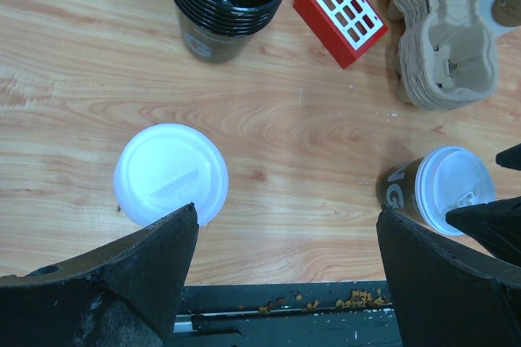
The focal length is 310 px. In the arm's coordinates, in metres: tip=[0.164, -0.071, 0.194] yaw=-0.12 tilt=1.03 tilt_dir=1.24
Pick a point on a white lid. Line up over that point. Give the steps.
White lid: pixel (170, 173)
Going straight down, the gripper lands at: (227, 209)
Gap right in the image ~ -0.056 m
Gap up in the image ~ 0.031 m
Image right, in the arm's axes = (cos(yaw), sin(yaw)) = (cos(-0.12), sin(-0.12)) = (0.993, -0.120)
Image up, in the arm's axes = (-sin(yaw), cos(yaw)) = (0.120, 0.993)
Move = gap right * image right + gap up * image up = -0.056 * (0.993, -0.120) + 0.031 * (0.120, 0.993) = (-0.052, 0.038) m
New position = tip + move = (0.164, -0.071) + (-0.052, 0.038) = (0.112, -0.033) m
Distance to move = sqrt((-0.052)**2 + 0.038**2) = 0.064 m
Lined up before moving (within 0.02 m)? 0.064 >= 0.02, so no
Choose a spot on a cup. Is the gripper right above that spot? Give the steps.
Cup: pixel (221, 23)
Going straight down, the gripper lands at: (227, 209)
Gap right in the image ~ -0.025 m
Gap up in the image ~ 0.137 m
Image right, in the arm's axes = (cos(yaw), sin(yaw)) = (cos(-0.12), sin(-0.12)) = (0.993, -0.120)
Image up, in the arm's axes = (-sin(yaw), cos(yaw)) = (0.120, 0.993)
Move = gap right * image right + gap up * image up = -0.025 * (0.993, -0.120) + 0.137 * (0.120, 0.993) = (-0.008, 0.139) m
New position = tip + move = (0.164, -0.071) + (-0.008, 0.139) = (0.156, 0.068) m
Distance to move = sqrt((-0.008)**2 + 0.139**2) = 0.139 m
Lined up (within 0.02 m)? 0.139 >= 0.02, so no
